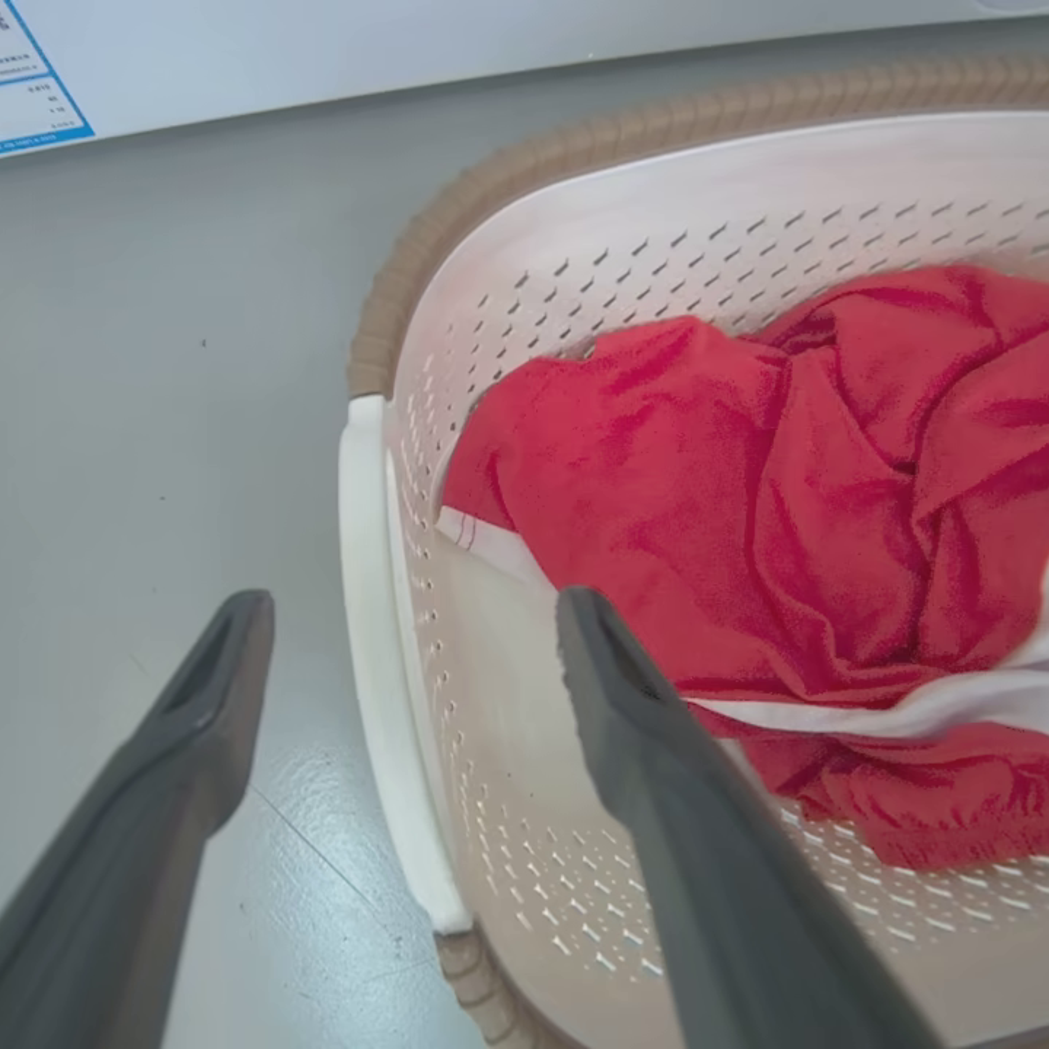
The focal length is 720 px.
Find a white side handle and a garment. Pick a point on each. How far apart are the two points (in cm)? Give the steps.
White side handle: pixel (376, 638), depth ≈ 14.8 cm
Garment: pixel (822, 482), depth ≈ 25.2 cm
Offset across the image ≈ 15.4 cm
Depth offset = 25.2 − 14.8 = 10.4 cm
Straight-line distance = √(offset across the image² + depth offset²) = √(15.4² + 10.4²) = 18.6 cm
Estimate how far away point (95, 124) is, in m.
0.283
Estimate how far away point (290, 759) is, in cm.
29.4
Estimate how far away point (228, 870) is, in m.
0.290
